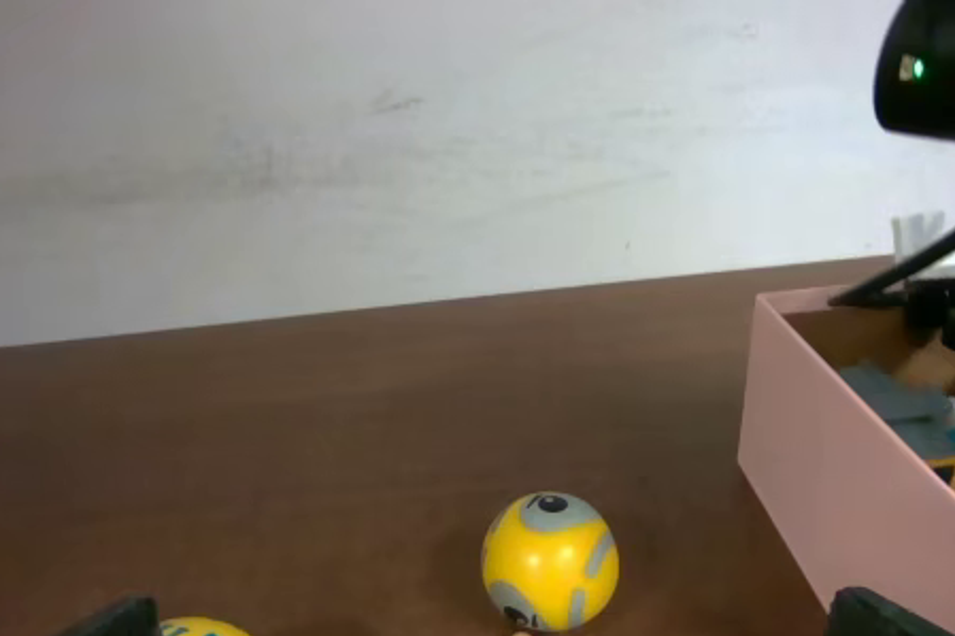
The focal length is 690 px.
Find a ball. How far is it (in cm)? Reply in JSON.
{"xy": [549, 551], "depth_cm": 27.0}
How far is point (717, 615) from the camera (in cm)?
30.0
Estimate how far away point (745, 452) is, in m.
0.374
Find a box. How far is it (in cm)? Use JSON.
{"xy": [885, 532], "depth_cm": 24.3}
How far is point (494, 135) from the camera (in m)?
0.557
